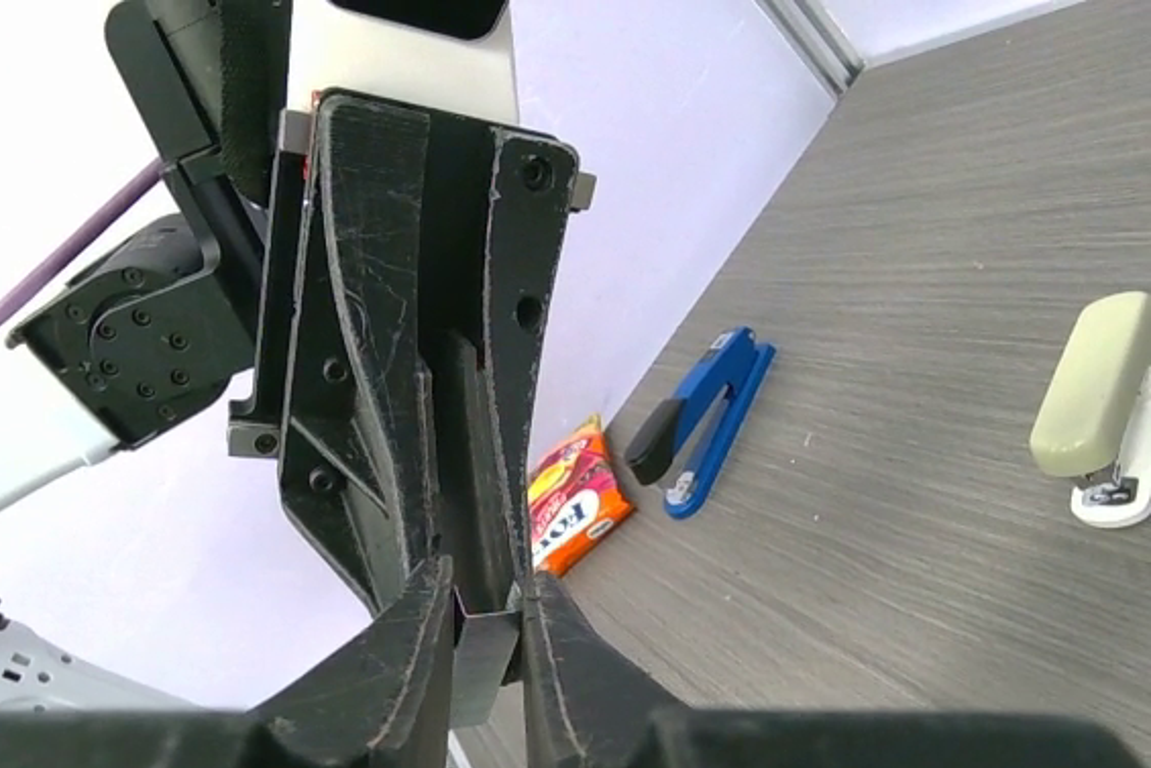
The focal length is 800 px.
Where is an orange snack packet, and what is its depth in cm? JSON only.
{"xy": [579, 496], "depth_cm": 65.6}
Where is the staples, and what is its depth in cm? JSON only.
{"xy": [483, 648], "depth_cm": 15.0}
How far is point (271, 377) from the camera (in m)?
0.210
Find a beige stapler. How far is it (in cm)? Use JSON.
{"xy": [1094, 408], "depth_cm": 32.2}
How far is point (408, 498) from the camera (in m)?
0.161
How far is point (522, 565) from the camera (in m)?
0.157
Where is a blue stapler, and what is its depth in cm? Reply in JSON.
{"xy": [722, 420], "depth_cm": 58.1}
